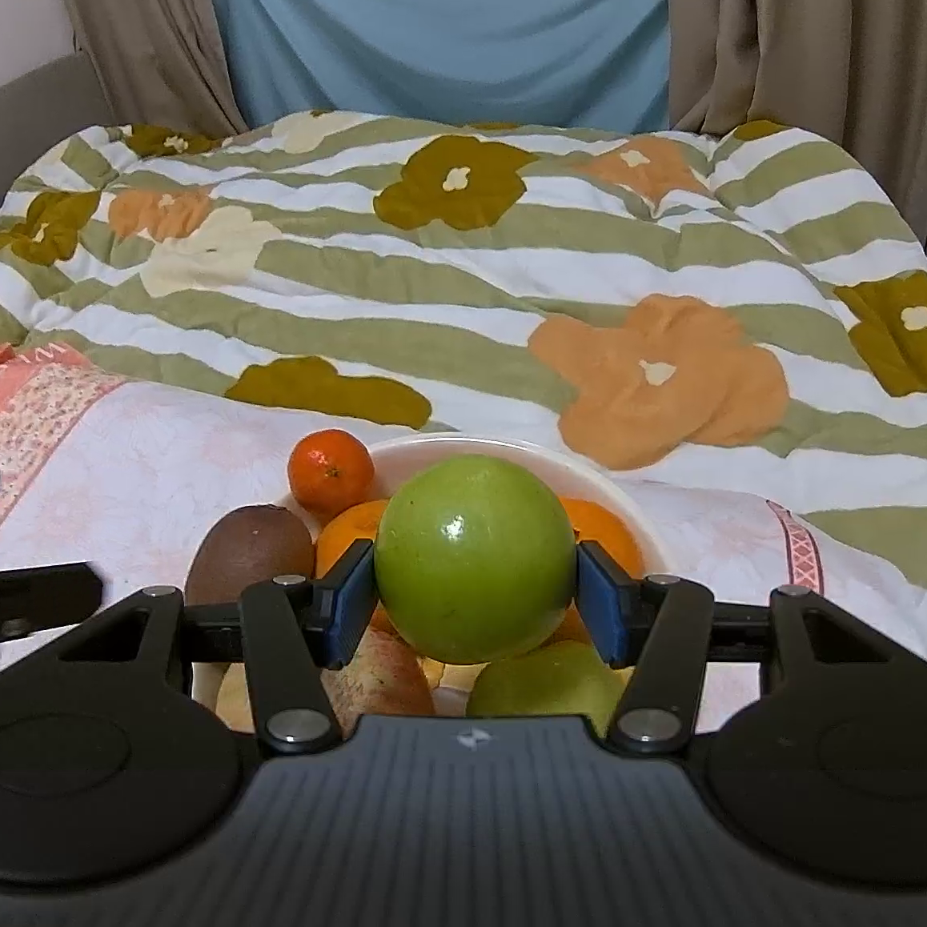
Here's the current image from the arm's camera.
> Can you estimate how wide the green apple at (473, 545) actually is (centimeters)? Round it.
4
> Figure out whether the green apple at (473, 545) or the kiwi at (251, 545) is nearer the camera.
green apple
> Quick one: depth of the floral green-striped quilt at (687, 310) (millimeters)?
652
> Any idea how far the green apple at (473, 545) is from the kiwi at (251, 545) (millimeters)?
126
